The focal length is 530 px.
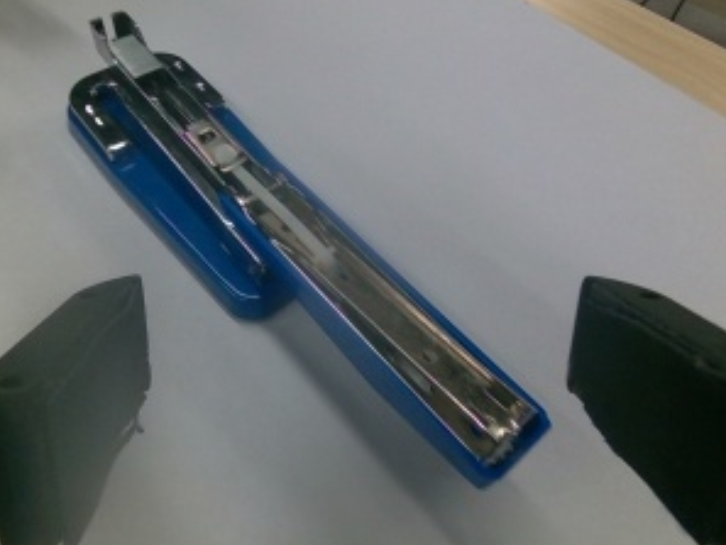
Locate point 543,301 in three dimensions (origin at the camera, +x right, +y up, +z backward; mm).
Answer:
(64, -11, -199)

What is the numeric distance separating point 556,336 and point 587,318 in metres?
0.10

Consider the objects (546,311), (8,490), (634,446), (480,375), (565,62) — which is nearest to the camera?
(8,490)

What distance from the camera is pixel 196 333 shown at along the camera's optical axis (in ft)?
0.56

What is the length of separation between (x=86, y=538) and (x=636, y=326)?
0.14m

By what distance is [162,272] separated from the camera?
7.20 inches

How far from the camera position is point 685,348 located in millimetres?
78

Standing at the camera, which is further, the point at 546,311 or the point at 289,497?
the point at 546,311

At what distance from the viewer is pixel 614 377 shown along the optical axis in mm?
90

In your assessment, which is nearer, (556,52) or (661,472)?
(661,472)

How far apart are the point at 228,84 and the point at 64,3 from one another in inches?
4.33

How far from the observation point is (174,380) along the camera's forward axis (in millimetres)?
162

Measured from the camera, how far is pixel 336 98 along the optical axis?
0.808 ft

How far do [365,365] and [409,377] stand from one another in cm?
1.6

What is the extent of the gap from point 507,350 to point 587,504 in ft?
0.17

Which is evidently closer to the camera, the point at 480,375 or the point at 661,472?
the point at 661,472

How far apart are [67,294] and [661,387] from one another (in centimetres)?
17.1

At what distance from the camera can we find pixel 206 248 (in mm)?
178

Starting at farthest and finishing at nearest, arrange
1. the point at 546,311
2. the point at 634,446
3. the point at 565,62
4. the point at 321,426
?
1. the point at 565,62
2. the point at 546,311
3. the point at 321,426
4. the point at 634,446

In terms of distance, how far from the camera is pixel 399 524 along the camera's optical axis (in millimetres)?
150

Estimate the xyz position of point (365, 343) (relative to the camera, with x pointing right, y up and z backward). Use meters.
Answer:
(0.000, -0.019, -0.143)

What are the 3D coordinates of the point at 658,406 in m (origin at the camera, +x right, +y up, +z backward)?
(0.042, -0.019, -0.081)

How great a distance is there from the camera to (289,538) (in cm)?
14.3
